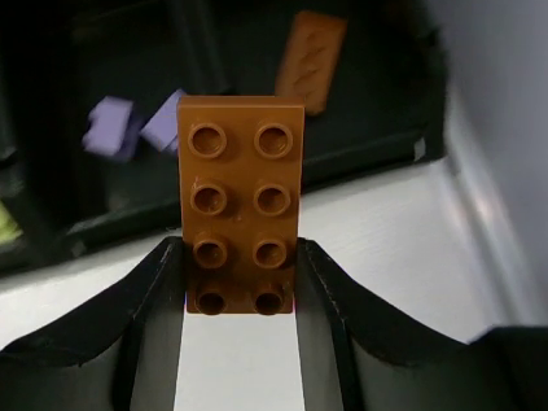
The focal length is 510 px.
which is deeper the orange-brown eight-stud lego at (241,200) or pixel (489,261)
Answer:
Pixel (489,261)
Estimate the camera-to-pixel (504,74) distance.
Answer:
11.6 inches
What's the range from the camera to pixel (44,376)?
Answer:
1.8 inches
